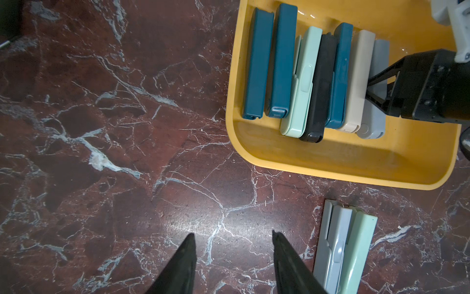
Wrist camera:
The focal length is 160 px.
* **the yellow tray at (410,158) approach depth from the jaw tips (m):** 0.186
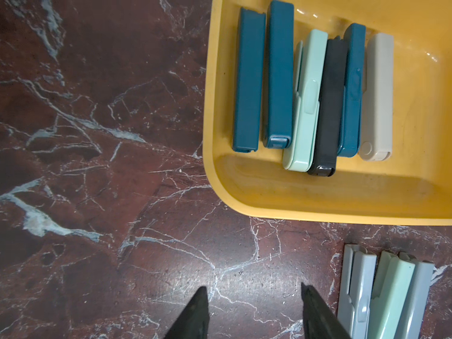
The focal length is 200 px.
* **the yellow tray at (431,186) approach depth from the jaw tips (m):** 0.206
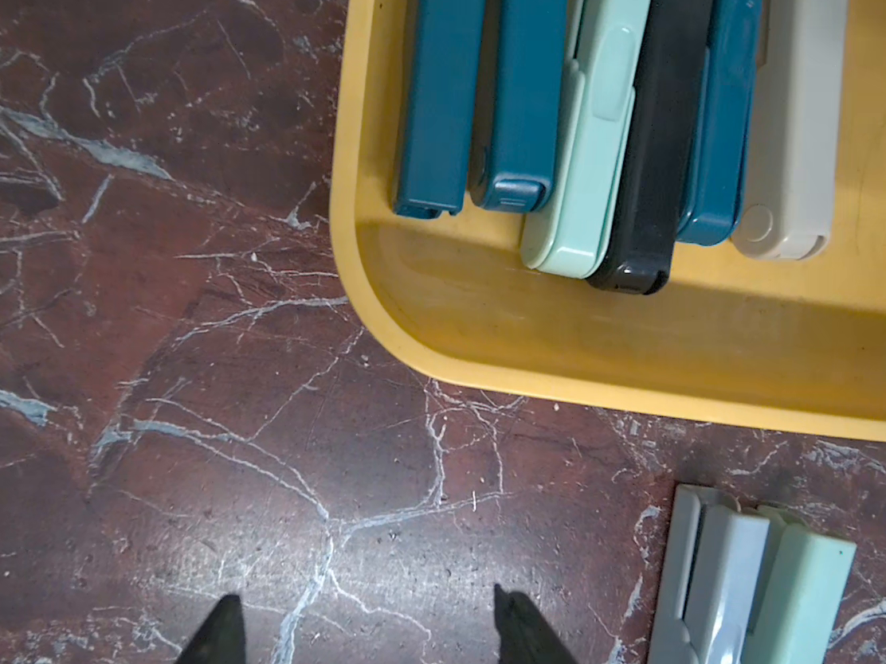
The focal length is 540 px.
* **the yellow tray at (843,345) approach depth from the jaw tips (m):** 0.185
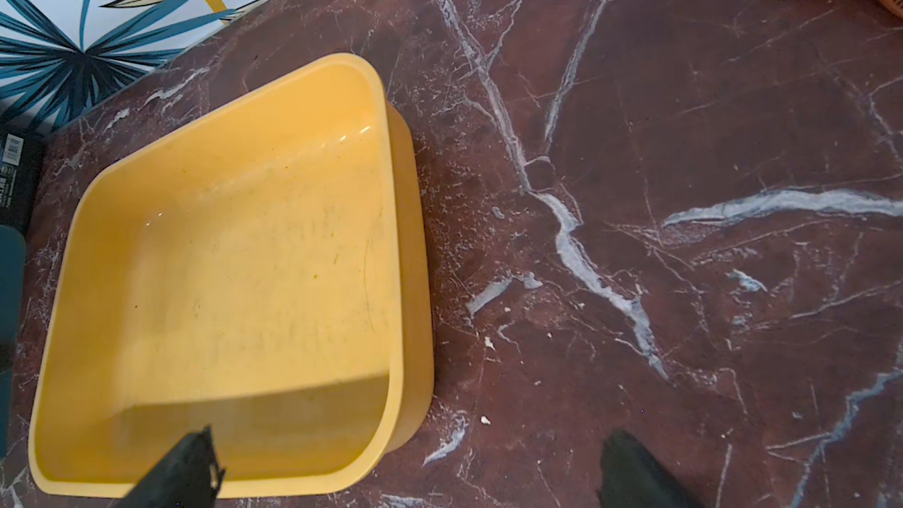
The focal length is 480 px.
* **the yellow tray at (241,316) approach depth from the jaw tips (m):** 0.245
